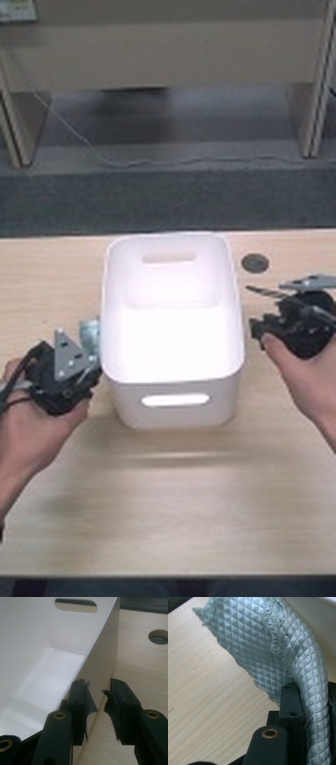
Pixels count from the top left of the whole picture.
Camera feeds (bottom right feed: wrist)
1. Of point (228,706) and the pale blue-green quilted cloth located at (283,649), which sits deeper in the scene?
point (228,706)
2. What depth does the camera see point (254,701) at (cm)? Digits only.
24.2
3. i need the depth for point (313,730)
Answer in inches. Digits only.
3.1
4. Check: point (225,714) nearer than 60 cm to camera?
Yes.
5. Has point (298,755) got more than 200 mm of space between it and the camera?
No.
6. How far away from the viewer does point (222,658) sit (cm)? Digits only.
30.0
